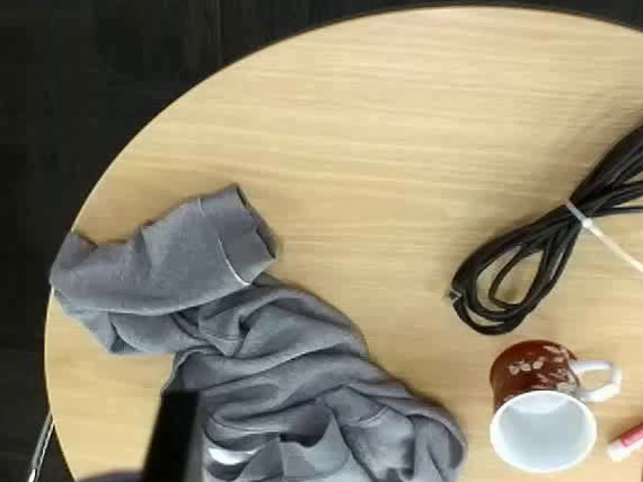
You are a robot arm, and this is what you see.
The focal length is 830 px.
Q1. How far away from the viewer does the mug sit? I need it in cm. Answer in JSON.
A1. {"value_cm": 81.9}

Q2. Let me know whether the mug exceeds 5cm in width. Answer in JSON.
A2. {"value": true}

